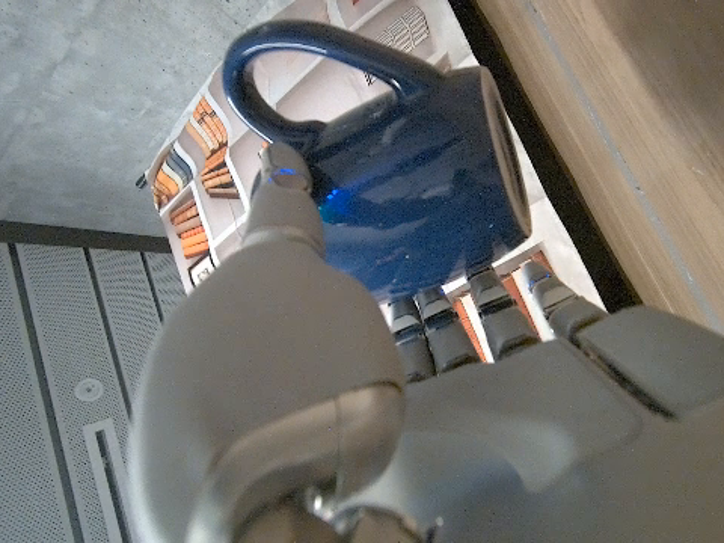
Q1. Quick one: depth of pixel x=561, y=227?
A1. Maybe 455 millimetres.

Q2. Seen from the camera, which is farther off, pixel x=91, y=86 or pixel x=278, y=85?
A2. Pixel x=91, y=86 is deeper.

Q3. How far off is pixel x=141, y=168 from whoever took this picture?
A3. About 1348 millimetres from the camera.

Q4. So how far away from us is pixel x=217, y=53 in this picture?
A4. Close to 1073 millimetres.

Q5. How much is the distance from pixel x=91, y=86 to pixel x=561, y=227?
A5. Roughly 1234 millimetres in a straight line.

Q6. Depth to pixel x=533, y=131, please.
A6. Approximately 502 millimetres.

